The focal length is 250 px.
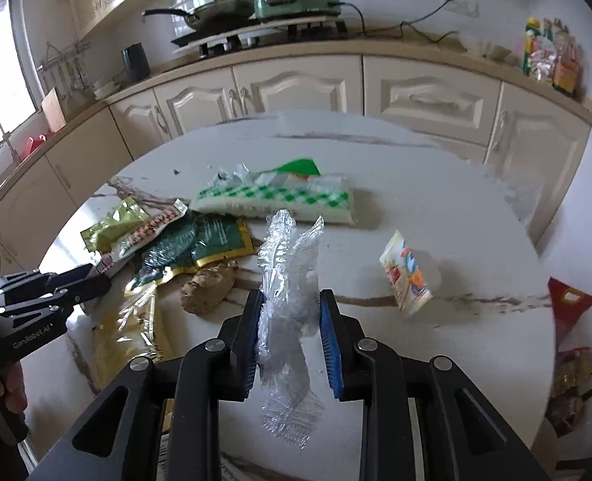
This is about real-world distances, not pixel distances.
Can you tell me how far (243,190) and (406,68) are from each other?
602 mm

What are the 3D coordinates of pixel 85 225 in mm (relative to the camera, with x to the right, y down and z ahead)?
(-280, -18, 248)

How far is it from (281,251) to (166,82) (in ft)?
3.25

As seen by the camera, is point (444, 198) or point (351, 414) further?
point (444, 198)

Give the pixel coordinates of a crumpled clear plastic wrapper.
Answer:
(287, 258)

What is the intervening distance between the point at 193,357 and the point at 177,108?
1.03 meters

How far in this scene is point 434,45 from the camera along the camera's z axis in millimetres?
678

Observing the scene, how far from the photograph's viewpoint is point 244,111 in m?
0.76

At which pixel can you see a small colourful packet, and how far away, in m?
[407,276], 0.133 m

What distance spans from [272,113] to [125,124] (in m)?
1.07

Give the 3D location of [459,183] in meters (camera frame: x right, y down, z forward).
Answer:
(0.164, -0.056, 0.209)

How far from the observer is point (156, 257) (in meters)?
0.18

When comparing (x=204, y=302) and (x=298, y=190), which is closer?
(x=204, y=302)

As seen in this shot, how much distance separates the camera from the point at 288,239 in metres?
0.13

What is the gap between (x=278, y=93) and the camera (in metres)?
0.68

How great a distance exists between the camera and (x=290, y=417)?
77 millimetres

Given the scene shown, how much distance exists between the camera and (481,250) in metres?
0.15

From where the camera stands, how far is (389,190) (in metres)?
0.21

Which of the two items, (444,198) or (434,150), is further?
(434,150)
